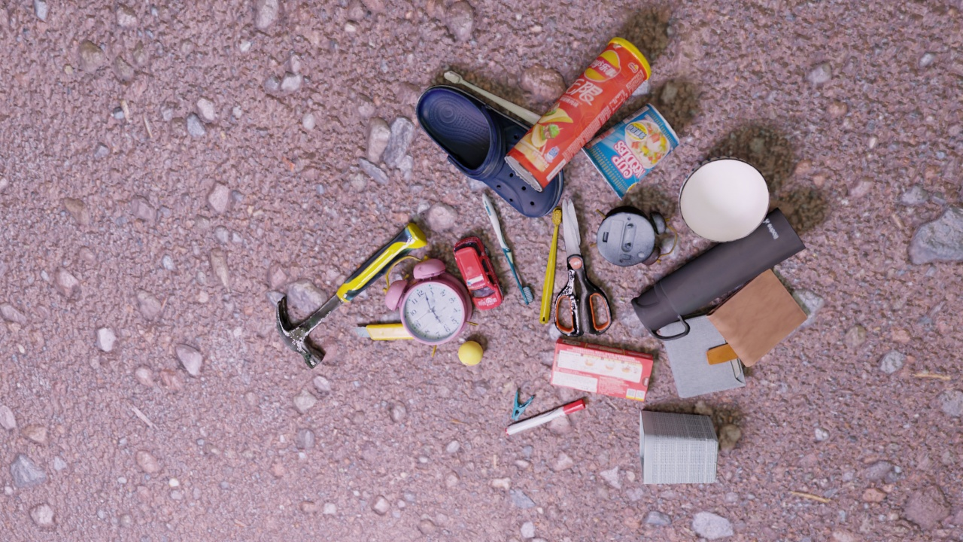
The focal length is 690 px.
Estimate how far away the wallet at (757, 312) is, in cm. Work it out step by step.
Edge pixels: (726, 345), (791, 294)
Physical size across the line of sight ~ 12.1 cm
Size in the image = sqrt((791 - 726)**2 + (345 - 294)**2) = 83 px
Depth = focal length * physical size / size in the image = 690 * 12.1 / 83 = 100.6 cm
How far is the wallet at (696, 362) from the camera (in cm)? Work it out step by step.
Edge pixels: (691, 318), (713, 392)
Physical size across the line of sight ~ 11.9 cm
Size in the image = sqrt((713 - 691)**2 + (392 - 318)**2) = 77 px
Depth = focal length * physical size / size in the image = 690 * 11.9 / 77 = 106.6 cm
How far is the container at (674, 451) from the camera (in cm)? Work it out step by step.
Edge pixels: (639, 446), (718, 446)
Physical size across the line of sight ~ 12.3 cm
Size in the image = 718 - 639 = 79 px
Depth = focal length * physical size / size in the image = 690 * 12.3 / 79 = 107.4 cm
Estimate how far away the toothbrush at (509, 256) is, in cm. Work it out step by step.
Edge pixels: (483, 195), (530, 302)
Physical size across the line of sight ~ 18.1 cm
Size in the image = sqrt((530 - 483)**2 + (302 - 195)**2) = 117 px
Depth = focal length * physical size / size in the image = 690 * 18.1 / 117 = 106.7 cm
